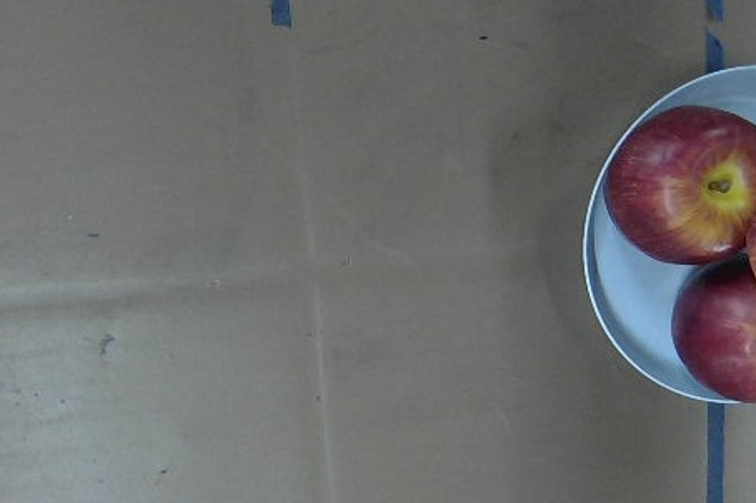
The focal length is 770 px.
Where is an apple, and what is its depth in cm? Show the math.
Position in the image: (695, 172)
Opposite edges: (625, 141), (750, 220)
Span in pixels = √((750 − 625)² + (220 − 141)²) = 148 px
Actual span ≈ 7.0 cm
Distance = focal length × actual span / span in pixels = 770 × 7.0 / 148 = 36.4 cm
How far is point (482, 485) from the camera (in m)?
0.459
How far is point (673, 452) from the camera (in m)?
0.460
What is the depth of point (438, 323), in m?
0.443
